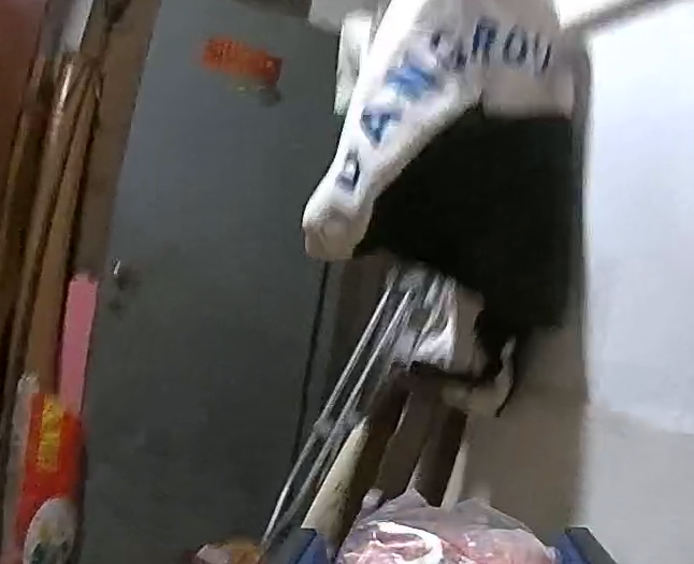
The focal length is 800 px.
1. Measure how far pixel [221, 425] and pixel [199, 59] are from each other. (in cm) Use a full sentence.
Taking depth into account, pixel [221, 425] and pixel [199, 59] are 123.4 cm apart.
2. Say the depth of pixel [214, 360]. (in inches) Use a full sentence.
Looking through the camera, pixel [214, 360] is about 104.5 in away.
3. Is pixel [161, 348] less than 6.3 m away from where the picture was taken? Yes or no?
yes
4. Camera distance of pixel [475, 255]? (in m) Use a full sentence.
In this image, the depth of pixel [475, 255] is roughly 1.296 m.
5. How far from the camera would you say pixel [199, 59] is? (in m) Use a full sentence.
The distance between the lens and pixel [199, 59] is 2.609 m.
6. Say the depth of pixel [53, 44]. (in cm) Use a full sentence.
The depth of pixel [53, 44] is 242.5 cm.
